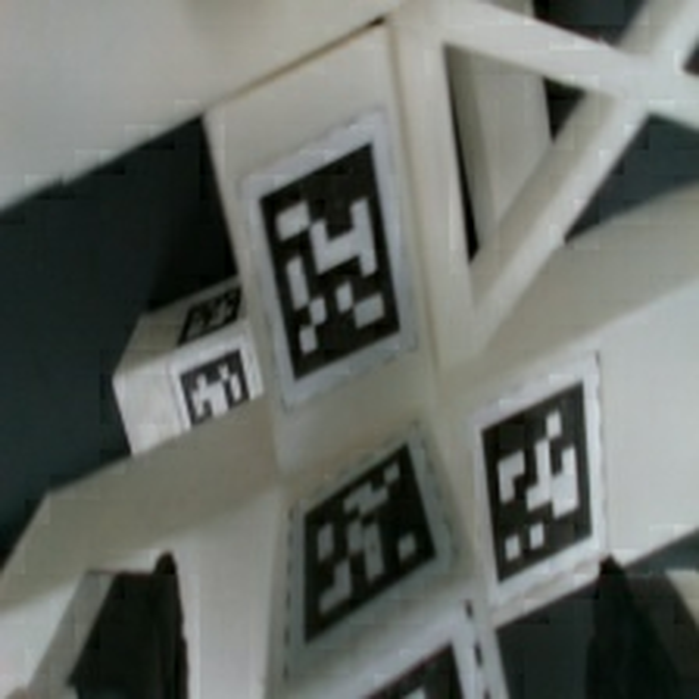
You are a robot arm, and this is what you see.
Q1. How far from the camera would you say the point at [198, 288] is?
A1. about 18.5 cm

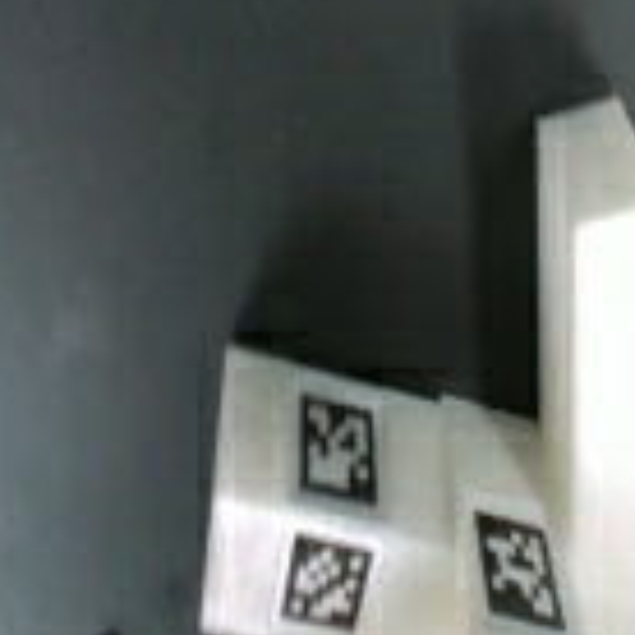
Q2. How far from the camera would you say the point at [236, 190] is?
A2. about 18.5 cm

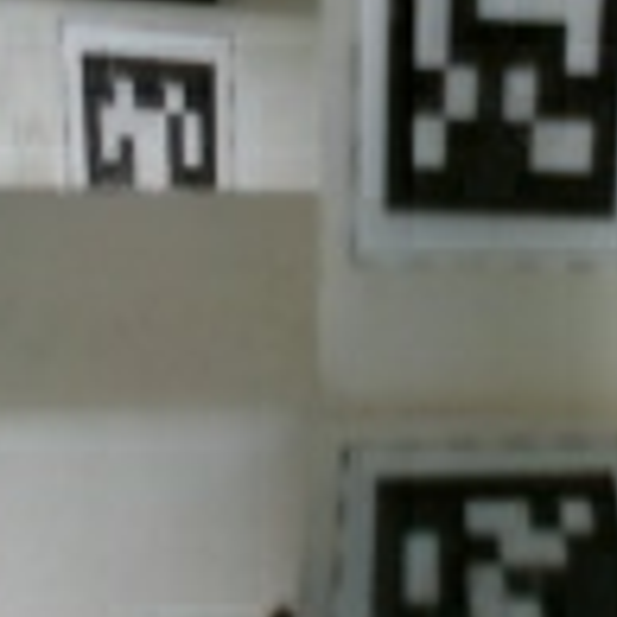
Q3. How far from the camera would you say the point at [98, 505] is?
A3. about 9.2 cm

